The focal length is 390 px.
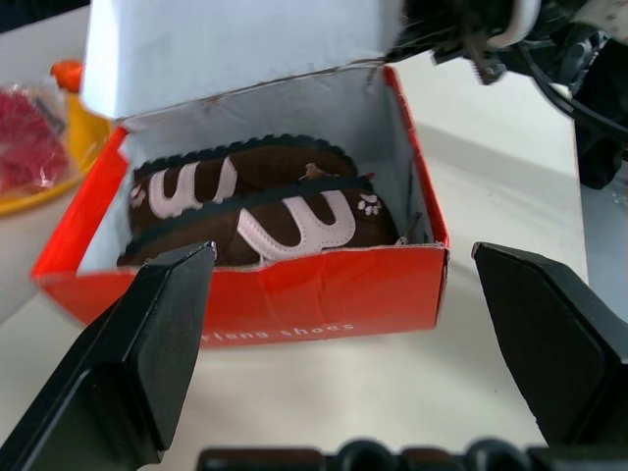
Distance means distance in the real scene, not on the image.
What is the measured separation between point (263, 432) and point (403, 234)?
140 millimetres

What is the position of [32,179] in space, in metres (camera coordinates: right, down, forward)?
(-0.216, -0.043, 0.292)

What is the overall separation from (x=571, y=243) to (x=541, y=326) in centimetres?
31.6

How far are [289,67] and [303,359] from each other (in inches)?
7.42

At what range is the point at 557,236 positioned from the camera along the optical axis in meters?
0.34

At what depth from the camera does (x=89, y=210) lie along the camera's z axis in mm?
215

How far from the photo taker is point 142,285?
0.239 feet

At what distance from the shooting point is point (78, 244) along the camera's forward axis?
0.20 meters

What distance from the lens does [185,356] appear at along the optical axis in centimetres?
8.0

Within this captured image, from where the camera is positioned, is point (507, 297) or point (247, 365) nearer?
point (507, 297)

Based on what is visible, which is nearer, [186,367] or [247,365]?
[186,367]

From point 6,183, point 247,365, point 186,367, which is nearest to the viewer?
point 186,367

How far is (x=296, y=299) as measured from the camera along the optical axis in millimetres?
179

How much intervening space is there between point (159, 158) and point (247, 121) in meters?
0.07

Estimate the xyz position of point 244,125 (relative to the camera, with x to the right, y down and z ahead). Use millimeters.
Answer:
(-50, -79, 276)

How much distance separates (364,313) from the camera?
0.634 feet

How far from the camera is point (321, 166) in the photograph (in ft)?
0.82

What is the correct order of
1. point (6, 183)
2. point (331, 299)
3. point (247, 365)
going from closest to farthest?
point (331, 299) < point (247, 365) < point (6, 183)

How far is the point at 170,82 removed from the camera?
262 mm

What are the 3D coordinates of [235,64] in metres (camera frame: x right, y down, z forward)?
(-0.053, -0.114, 0.256)

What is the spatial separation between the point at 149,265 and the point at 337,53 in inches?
8.37

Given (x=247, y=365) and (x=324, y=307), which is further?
(x=247, y=365)

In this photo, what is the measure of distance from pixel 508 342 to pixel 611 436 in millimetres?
26
